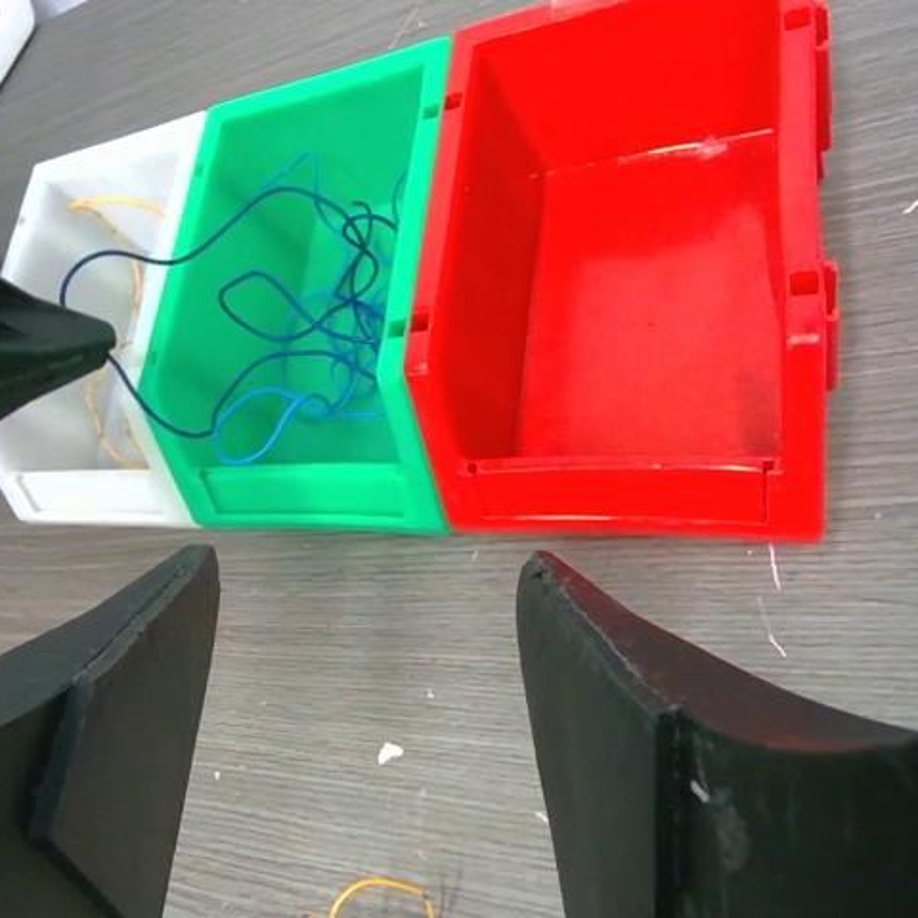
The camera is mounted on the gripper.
<question>How much left-right adjustment before the fingers are lined up with the white bin at (64, 482)? No need to be exact.</question>
<answer>Left by 15cm</answer>
<question>From where this photo was taken, how far away is the white bin at (64, 482)? No need to be exact.</question>
<answer>Around 40cm</answer>
<question>what sideways move puts the gripper in line with the green bin at (345, 123)? No need to be exact.</question>
<answer>Left by 1cm</answer>
<question>From the tips of the fingers, how far forward along the approach axis is the green bin at (345, 123)? No need to be exact.</question>
<answer>Around 25cm</answer>
